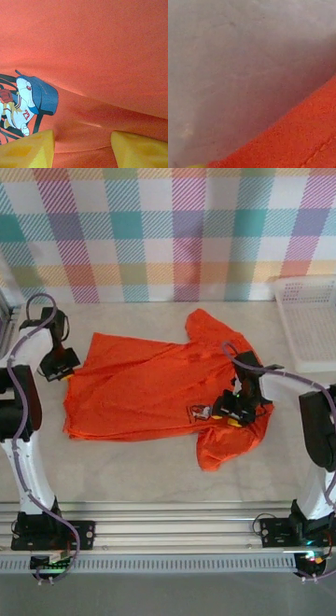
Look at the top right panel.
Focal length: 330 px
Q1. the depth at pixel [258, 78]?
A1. 12.8 centimeters.

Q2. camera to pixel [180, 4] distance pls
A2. Estimated at 11.3 centimeters.

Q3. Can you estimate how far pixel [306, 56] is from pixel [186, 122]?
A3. Looks like 5.3 centimeters.

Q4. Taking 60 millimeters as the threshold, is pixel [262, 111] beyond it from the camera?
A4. yes

